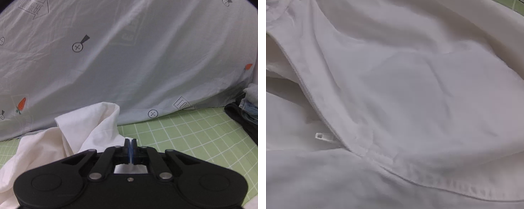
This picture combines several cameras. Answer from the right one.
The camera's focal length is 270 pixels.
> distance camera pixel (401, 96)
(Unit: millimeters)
Approximately 174 millimeters.
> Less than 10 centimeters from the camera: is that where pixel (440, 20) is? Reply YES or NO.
NO
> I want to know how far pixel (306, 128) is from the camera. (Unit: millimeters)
That's 150 millimeters.
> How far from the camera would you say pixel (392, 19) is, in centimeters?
Pixel (392, 19) sits about 22.6 centimeters away.
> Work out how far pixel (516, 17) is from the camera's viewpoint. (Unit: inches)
Maybe 7.8 inches.
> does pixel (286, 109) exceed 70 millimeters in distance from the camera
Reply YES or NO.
YES
